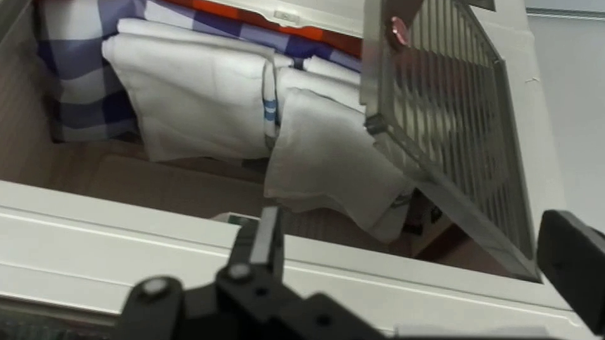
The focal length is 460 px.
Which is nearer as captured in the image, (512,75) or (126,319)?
(126,319)

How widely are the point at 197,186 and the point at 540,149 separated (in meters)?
0.41

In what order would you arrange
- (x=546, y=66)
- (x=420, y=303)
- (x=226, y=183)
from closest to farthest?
(x=420, y=303) → (x=226, y=183) → (x=546, y=66)

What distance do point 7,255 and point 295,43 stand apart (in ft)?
0.92

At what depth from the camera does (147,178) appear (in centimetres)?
61.0

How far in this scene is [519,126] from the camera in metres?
0.37

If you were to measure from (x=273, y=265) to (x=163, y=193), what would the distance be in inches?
19.91

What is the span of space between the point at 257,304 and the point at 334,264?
0.555 feet

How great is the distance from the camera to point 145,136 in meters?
0.53

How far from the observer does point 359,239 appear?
56.8 centimetres

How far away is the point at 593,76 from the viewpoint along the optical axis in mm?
750

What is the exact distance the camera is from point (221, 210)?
602 mm

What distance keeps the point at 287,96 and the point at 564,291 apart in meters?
0.34

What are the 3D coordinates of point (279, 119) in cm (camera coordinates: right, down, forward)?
(-2.4, -5.3, 49.0)

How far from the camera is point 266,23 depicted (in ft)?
1.39

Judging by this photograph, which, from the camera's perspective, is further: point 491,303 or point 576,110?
point 576,110

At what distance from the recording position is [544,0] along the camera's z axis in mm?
830

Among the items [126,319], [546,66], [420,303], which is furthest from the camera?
[546,66]

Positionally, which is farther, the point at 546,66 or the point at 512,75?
the point at 546,66

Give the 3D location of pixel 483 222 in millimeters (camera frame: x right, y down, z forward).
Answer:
(114, 33, 289)

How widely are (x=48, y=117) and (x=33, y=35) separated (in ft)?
0.35

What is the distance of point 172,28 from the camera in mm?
432

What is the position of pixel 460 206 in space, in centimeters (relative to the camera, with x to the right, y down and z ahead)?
(9.8, 2.3, 28.5)
